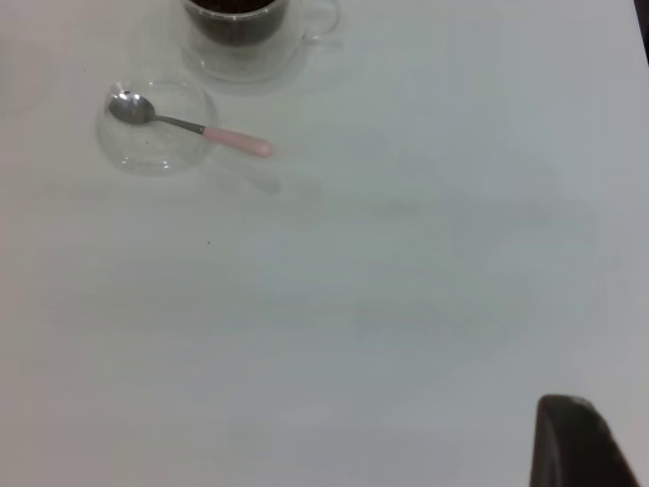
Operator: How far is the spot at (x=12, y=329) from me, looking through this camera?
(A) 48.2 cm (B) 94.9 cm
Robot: A
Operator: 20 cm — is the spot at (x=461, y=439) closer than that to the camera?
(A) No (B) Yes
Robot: A
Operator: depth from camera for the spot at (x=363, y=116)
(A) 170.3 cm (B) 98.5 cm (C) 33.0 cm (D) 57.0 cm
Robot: D
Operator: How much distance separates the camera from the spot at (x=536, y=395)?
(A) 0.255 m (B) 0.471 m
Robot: B
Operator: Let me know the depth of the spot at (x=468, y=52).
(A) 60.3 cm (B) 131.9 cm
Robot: A
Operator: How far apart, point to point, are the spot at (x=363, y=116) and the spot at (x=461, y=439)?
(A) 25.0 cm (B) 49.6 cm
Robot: A
